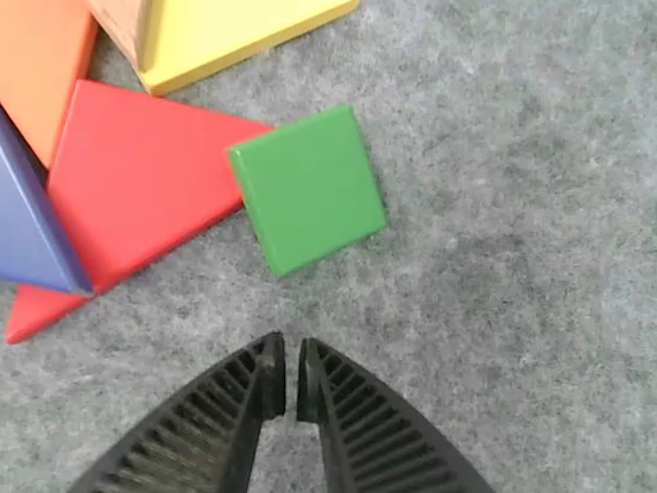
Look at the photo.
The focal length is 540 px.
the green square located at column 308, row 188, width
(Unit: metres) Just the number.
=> 0.035
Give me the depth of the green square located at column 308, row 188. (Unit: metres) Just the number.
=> 0.135
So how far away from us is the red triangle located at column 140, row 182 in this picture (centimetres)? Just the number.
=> 13.6
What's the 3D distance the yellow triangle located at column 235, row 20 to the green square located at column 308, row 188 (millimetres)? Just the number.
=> 56
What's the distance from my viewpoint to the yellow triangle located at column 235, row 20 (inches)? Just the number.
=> 6.0
